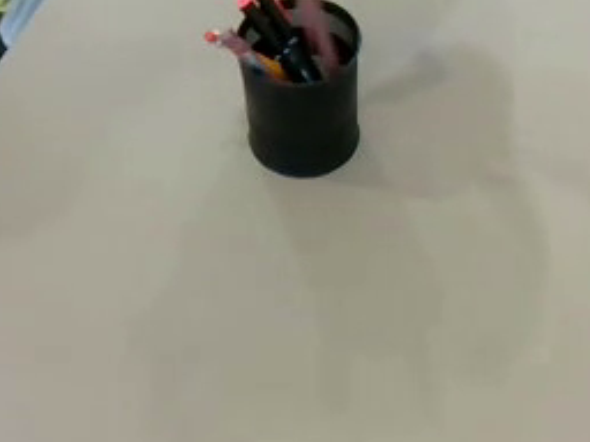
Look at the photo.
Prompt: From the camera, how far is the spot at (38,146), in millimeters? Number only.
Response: 634

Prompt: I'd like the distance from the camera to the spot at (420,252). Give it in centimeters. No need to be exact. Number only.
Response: 57

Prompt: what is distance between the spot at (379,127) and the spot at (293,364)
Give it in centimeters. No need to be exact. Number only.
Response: 20

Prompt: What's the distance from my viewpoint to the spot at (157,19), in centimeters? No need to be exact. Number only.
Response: 70

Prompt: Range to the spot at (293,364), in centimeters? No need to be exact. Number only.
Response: 53

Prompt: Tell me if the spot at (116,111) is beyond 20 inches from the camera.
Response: Yes

